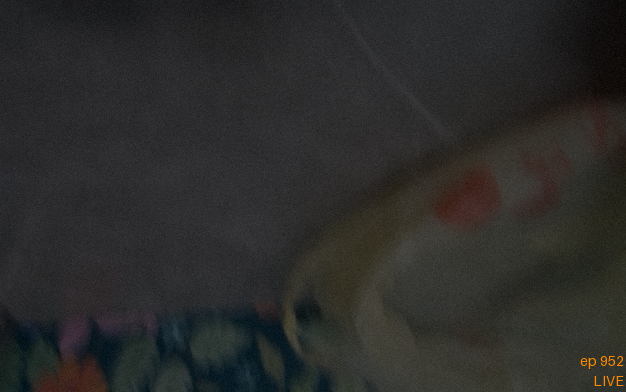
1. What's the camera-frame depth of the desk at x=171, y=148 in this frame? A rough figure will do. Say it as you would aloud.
Two hundred twenty-six millimetres
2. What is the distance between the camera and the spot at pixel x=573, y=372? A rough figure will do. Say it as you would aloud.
Three hundred thirty-nine millimetres
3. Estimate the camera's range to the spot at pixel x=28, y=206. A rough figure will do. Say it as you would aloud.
Two hundred thirty-seven millimetres
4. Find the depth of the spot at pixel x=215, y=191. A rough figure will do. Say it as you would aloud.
Two hundred sixty-seven millimetres
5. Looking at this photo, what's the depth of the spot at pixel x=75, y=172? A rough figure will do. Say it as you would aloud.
Two hundred twenty-three millimetres
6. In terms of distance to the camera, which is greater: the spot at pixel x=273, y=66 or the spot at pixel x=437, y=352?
The spot at pixel x=437, y=352
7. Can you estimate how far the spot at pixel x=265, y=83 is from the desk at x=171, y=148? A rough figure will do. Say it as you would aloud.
Eighty-one millimetres
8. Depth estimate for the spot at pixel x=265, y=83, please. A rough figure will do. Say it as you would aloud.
Two hundred seven millimetres
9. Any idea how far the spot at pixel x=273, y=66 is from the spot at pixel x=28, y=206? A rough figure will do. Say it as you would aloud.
Two hundred twenty-three millimetres
